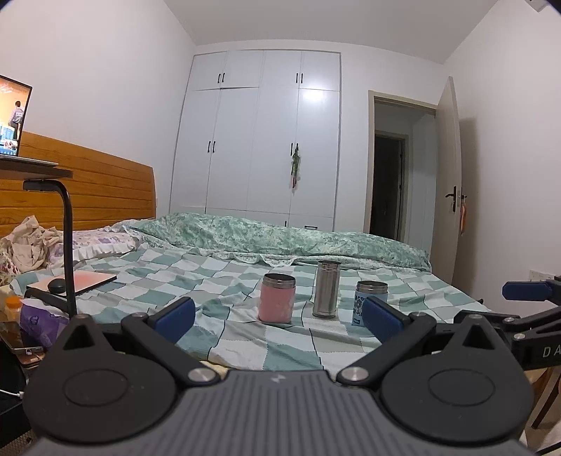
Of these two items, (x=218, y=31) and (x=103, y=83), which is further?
(x=218, y=31)

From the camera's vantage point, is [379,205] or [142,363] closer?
[142,363]

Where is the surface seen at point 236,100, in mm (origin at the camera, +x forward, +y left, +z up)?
(2511, 461, 1425)

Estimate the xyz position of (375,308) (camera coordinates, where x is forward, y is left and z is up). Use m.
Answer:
(0.124, -0.049, -0.038)

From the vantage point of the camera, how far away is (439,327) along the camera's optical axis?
0.09 metres

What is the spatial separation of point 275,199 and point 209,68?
1.75m

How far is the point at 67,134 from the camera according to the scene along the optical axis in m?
1.13

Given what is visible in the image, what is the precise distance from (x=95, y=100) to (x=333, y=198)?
222.7 cm

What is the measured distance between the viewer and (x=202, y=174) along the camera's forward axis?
260.0 centimetres

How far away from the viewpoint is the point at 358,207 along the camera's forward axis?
8.095ft

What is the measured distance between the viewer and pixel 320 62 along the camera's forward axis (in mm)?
2392

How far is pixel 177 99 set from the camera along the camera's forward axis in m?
2.45

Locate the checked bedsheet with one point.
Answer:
[245,337]

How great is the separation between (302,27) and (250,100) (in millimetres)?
1048

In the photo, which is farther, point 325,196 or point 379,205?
point 379,205

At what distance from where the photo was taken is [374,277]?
1.11m

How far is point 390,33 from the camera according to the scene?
2006 mm

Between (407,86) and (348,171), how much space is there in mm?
1275
